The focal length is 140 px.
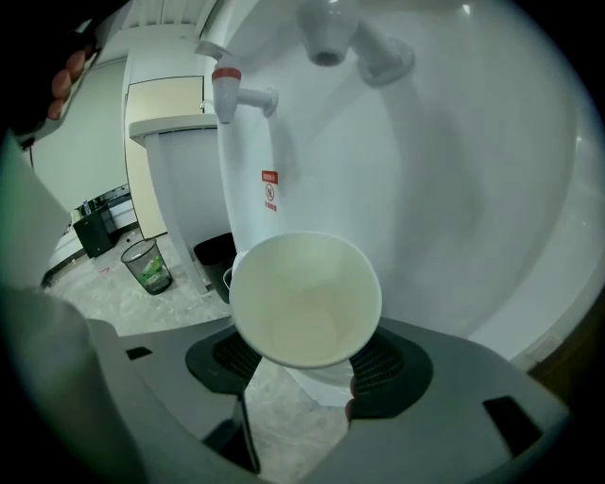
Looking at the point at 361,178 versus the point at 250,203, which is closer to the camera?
the point at 361,178

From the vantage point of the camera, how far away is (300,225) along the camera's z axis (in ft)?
0.40

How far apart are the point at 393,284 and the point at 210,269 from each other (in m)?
0.63

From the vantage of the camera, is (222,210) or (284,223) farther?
(222,210)

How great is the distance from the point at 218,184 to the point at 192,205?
0.488 feet

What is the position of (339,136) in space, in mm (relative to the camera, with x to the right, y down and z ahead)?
(21, -60, 70)

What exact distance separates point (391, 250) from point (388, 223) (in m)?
0.01

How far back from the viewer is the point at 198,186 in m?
0.51

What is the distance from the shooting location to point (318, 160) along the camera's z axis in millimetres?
87

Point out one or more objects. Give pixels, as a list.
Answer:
- paper cup [305, 301]
- red-collared tap [232, 89]

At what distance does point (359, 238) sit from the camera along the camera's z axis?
0.08 metres

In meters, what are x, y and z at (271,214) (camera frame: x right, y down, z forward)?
(-0.034, -0.028, 0.149)

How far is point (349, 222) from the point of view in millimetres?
85

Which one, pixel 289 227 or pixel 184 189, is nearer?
pixel 289 227

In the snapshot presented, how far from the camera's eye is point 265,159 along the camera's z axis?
0.423 feet

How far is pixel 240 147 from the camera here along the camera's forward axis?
154 millimetres

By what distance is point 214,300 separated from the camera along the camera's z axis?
0.69 meters

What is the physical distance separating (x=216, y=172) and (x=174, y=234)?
0.33 metres
